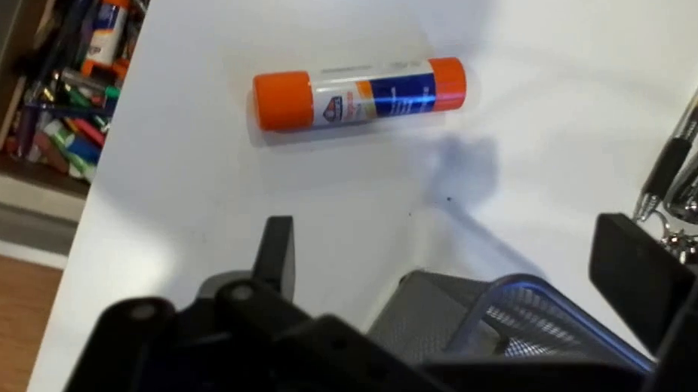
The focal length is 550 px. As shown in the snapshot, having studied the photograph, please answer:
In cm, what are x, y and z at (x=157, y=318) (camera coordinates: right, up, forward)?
(-3.7, -2.3, 10.6)

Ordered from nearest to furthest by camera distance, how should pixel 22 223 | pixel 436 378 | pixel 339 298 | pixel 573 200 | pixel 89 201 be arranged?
pixel 436 378, pixel 89 201, pixel 339 298, pixel 573 200, pixel 22 223

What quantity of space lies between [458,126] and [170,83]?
0.507 ft

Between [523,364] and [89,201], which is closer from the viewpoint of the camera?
[523,364]

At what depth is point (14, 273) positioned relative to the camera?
91.3 cm

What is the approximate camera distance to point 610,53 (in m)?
0.325

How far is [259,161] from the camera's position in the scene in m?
0.284

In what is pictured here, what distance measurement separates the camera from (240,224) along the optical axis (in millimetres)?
282

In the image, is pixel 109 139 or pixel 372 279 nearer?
pixel 109 139

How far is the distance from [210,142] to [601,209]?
226 millimetres

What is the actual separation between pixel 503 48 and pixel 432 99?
0.067 m

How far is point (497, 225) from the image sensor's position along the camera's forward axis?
313 millimetres

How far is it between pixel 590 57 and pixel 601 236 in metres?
0.203

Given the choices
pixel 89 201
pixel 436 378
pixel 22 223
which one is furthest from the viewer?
pixel 22 223

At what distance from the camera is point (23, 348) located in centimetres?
92.0

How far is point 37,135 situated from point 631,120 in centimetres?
54.7

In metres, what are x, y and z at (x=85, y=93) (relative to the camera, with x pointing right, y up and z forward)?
(-0.279, 0.109, 0.578)

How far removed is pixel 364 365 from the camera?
0.088m

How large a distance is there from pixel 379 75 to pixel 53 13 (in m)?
0.468

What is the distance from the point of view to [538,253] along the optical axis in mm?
319

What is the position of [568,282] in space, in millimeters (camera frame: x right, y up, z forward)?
(127, -50, 324)

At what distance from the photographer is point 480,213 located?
31.1 cm
